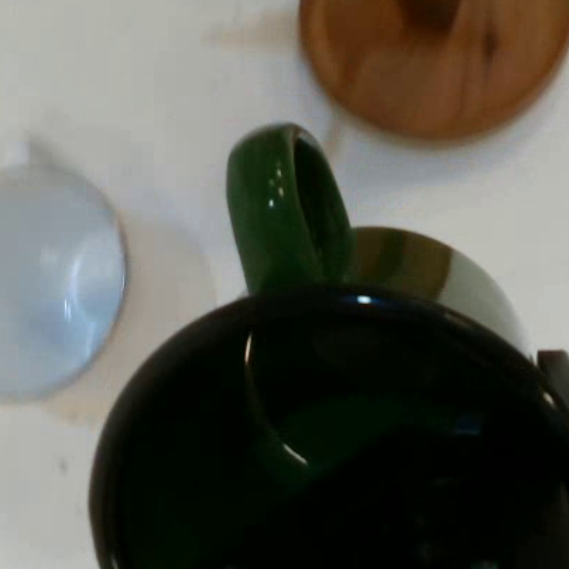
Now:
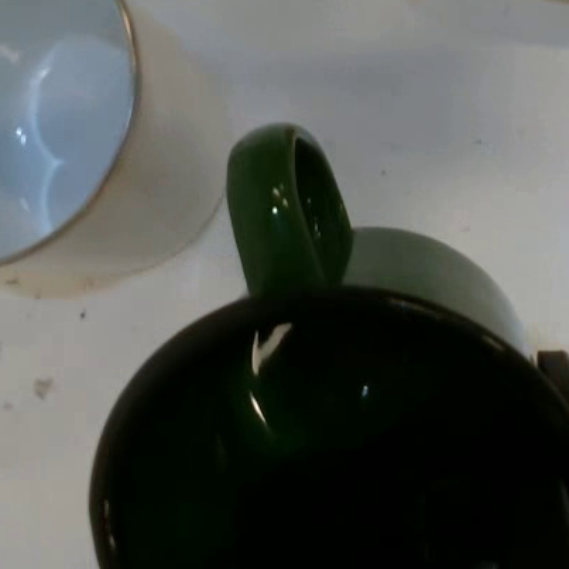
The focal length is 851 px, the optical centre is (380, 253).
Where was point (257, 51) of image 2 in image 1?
[225, 222]
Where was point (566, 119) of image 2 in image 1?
[444, 231]
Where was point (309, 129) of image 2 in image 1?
hidden
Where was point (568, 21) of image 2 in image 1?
[434, 164]
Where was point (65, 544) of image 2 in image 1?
out of view
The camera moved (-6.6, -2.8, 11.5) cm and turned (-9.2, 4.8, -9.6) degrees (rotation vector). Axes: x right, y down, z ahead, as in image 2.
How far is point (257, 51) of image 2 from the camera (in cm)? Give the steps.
Match in image 1: (225, 222)
Lens distortion: small
Without the rotation = (225, 222) rotated by (9.2, -4.8, 9.6) degrees = (165, 49)
Shift in x = 165 - 257 = -92 px
Pixels from centre = 165 - 380 = -215 px
Depth = (focal length * move right - pixels from centre * move ahead) / shift = (851 * (-6.6) - (-215) * 11.5) / (-92) = (-5616.6 - (-2472.5)) / (-92) = -3144.1 / (-92) = 34.2 cm
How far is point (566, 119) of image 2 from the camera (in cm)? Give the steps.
Match in image 1: (444, 231)
Lens distortion: small
Without the rotation = (444, 231) rotated by (9.2, -4.8, 9.6) degrees = (388, 99)
Shift in x = 388 - 566 = -178 px
Pixels from centre = 388 - 380 = 8 px
Depth = (focal length * move right - pixels from centre * move ahead) / shift = (851 * (-6.6) - 8 * 11.5) / (-178) = (-5616.6 - 92) / (-178) = -5708.6 / (-178) = 32.1 cm
